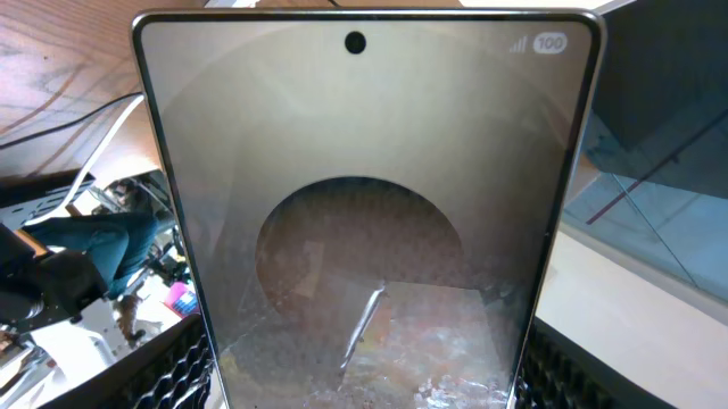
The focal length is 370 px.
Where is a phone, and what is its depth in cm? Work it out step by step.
Pixel: (367, 130)
Edge pixels: (175, 208), (560, 208)
Size in the image = 560 - 175 = 385 px
True size: about 7.8 cm
Distance = focal length * true size / size in the image = 370 * 7.8 / 385 = 7.5 cm
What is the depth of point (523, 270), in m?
0.079
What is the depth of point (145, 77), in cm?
6.7
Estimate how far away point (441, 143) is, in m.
0.069
